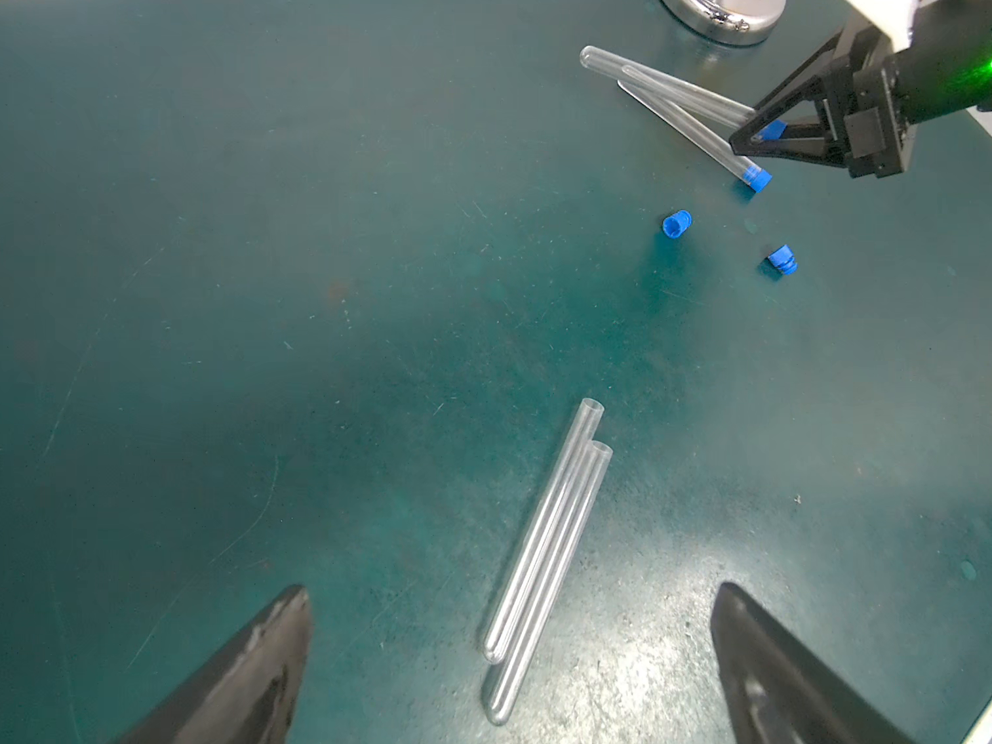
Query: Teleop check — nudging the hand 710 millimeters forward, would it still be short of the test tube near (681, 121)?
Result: No.
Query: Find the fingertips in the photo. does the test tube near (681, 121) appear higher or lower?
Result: Higher.
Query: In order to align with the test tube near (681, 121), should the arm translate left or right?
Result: right
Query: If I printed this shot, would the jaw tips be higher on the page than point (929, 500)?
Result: No.
